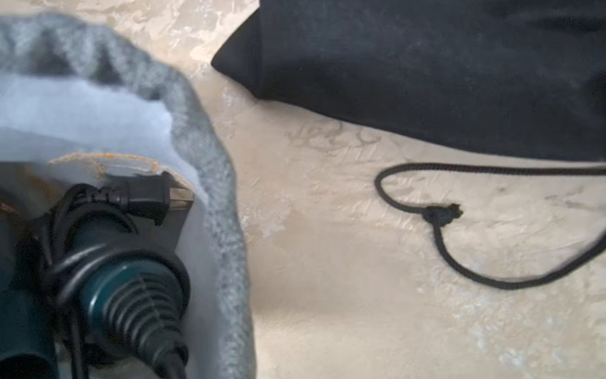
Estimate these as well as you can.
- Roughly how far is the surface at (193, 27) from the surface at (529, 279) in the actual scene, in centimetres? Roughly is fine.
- ~26 cm
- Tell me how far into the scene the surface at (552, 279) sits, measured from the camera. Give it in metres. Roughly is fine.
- ~0.19 m
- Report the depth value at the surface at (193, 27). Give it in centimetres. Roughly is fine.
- ~27 cm
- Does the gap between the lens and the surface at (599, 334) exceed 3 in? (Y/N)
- Y
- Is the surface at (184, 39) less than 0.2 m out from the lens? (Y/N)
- N
